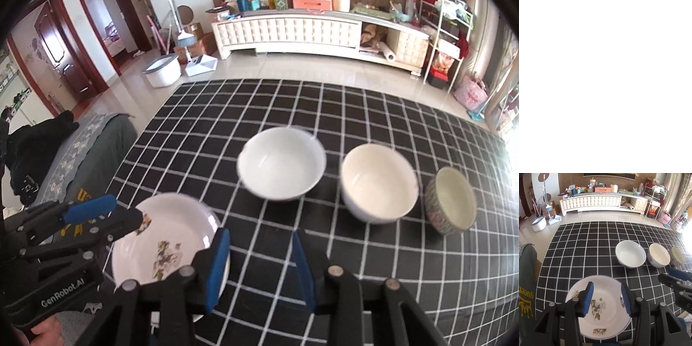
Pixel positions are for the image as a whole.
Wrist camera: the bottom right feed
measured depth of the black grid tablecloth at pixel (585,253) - 326 millimeters
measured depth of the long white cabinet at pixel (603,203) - 1236 millimeters
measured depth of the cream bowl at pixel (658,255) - 306 millimeters
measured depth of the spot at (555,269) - 276 millimeters
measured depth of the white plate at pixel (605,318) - 189 millimeters
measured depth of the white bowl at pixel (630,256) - 307 millimeters
